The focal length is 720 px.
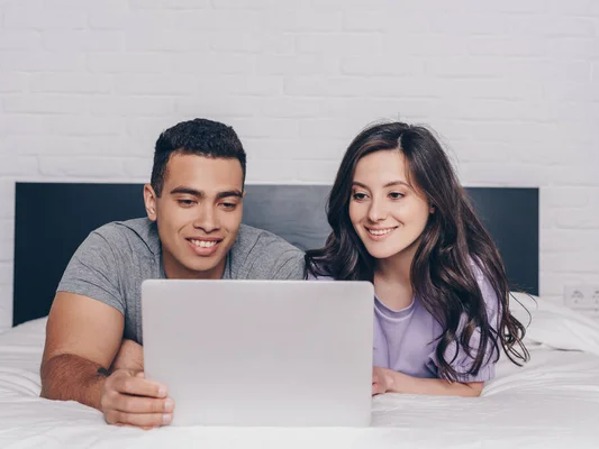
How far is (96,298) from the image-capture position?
1.49 metres

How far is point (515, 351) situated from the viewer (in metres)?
1.67

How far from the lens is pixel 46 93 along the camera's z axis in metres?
2.55

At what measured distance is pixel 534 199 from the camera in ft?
8.31

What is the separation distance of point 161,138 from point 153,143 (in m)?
0.90

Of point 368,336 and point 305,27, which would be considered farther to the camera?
point 305,27

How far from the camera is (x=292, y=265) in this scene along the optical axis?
1.69m

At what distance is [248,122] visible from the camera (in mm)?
2563

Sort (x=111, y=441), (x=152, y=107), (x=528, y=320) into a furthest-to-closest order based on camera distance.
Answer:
1. (x=152, y=107)
2. (x=528, y=320)
3. (x=111, y=441)

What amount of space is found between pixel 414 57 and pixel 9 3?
4.76 ft

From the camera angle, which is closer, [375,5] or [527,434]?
[527,434]

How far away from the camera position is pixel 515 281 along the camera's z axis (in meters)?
2.53

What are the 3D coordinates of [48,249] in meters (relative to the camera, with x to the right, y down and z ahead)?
(-0.86, 0.09, 2.46)

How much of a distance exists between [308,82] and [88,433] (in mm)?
1794

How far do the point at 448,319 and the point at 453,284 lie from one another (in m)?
0.08

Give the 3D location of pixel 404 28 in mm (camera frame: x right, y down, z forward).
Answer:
(373, -701, 2574)

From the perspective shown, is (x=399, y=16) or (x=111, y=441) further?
(x=399, y=16)

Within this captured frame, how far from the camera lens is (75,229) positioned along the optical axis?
8.11ft

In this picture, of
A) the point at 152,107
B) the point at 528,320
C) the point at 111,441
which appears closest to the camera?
the point at 111,441

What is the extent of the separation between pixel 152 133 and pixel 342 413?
5.73ft

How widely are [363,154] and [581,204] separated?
132cm

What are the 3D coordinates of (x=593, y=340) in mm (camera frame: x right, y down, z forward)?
(813, 321, 1996)

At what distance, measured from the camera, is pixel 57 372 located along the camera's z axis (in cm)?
131
